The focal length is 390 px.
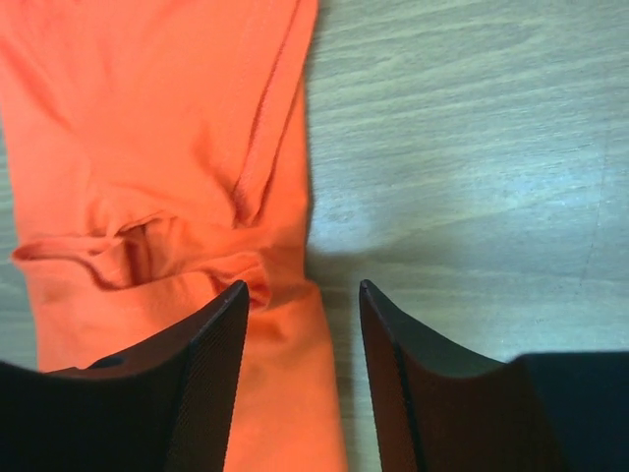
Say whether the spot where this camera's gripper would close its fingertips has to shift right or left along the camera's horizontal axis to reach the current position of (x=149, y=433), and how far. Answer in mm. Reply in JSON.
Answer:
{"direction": "left", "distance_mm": 22}

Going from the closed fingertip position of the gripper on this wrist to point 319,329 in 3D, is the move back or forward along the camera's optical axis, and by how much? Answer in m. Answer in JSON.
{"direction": "forward", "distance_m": 0.043}

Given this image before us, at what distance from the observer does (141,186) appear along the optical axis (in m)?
0.214

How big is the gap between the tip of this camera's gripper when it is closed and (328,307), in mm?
64

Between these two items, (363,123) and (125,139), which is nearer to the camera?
(363,123)

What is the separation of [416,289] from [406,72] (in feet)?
0.352

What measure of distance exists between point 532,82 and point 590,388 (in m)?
0.179

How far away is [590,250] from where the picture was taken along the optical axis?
171 mm

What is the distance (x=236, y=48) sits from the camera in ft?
0.638

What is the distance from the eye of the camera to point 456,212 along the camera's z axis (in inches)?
7.33

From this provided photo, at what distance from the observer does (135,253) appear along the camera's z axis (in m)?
0.218

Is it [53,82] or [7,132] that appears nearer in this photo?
[53,82]

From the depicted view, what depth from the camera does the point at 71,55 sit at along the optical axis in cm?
22.6

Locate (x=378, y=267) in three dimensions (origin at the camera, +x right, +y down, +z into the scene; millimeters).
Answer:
(32, 15, 199)

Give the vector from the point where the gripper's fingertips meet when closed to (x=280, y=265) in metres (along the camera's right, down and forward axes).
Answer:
(-0.012, -0.006, 0.039)

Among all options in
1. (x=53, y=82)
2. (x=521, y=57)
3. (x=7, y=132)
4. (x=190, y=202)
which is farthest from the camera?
(x=7, y=132)

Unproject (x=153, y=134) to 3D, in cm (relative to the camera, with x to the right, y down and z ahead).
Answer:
(-9.1, -5.8, 21.4)

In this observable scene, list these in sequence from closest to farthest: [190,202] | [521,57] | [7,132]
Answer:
1. [521,57]
2. [190,202]
3. [7,132]

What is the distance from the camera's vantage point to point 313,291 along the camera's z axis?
19.0cm

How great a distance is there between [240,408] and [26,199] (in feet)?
0.644

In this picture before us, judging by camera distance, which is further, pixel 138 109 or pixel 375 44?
pixel 138 109

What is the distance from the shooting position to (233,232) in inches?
8.29

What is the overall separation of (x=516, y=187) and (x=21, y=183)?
0.298 metres

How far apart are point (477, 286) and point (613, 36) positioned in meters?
0.122

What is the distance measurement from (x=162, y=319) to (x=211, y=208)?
0.065 m

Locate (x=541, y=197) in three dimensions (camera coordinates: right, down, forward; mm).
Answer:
(102, -19, 175)

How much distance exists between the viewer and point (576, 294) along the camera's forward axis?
0.573ft
